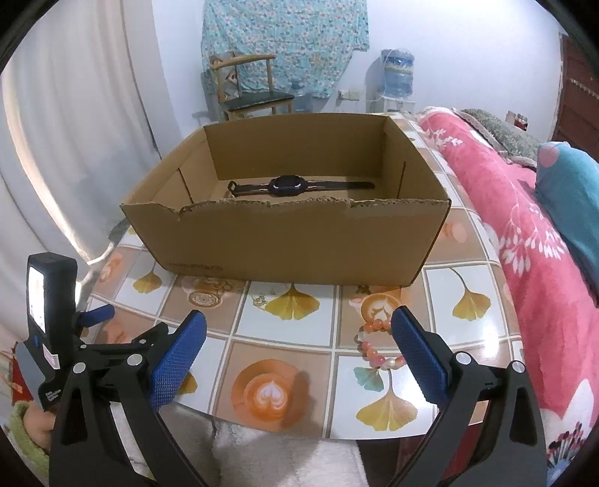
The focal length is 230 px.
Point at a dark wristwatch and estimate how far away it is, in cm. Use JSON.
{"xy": [286, 185], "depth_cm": 34.0}
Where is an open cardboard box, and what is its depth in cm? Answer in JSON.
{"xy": [292, 240], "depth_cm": 18.2}
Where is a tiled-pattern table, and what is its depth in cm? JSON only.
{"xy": [285, 337], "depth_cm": 20.0}
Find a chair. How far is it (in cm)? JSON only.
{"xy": [257, 99], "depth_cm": 115.7}
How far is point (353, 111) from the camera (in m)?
1.637
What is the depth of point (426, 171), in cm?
17.9
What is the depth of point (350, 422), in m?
0.141
